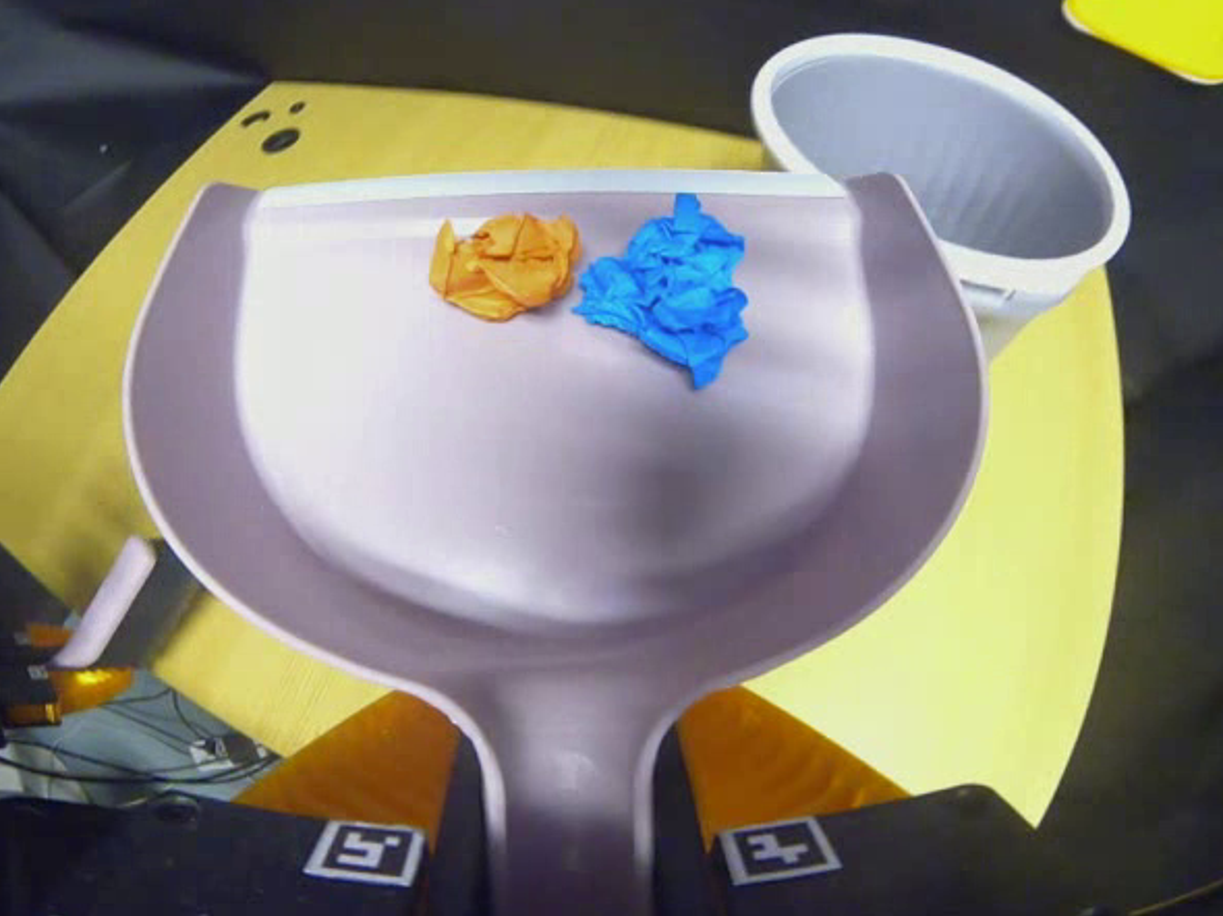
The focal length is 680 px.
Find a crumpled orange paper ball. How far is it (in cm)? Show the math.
Pixel: (500, 266)
Edges: (430, 268), (575, 268)
Span in the image = 575 - 430 = 145 px
Actual span ≈ 3.9 cm
Depth = focal length × actual span / span in the image = 680 × 3.9 / 145 = 18.3 cm
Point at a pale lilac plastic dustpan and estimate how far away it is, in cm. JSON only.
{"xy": [564, 463], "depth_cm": 16.6}
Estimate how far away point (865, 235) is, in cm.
17.3
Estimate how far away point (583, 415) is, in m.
0.169
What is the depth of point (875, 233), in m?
0.170
